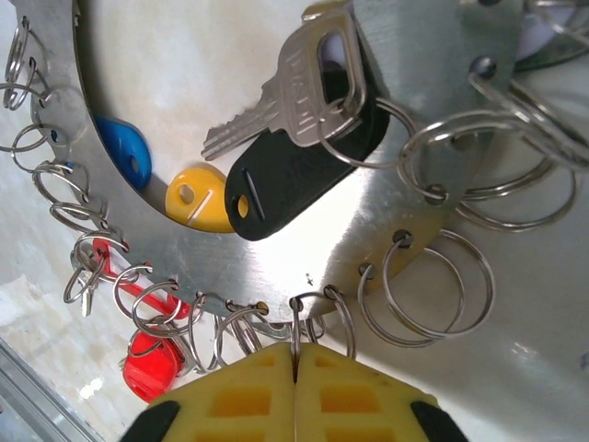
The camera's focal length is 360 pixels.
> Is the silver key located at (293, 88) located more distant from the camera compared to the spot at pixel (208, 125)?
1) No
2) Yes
1
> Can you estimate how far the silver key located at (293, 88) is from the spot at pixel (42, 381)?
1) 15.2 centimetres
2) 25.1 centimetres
2
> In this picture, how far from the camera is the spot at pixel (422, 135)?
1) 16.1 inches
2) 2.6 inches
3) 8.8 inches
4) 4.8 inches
2
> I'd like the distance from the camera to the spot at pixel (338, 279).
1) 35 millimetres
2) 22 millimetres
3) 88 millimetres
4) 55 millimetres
3
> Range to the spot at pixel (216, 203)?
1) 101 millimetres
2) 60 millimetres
1
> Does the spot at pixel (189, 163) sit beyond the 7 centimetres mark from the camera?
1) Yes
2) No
1
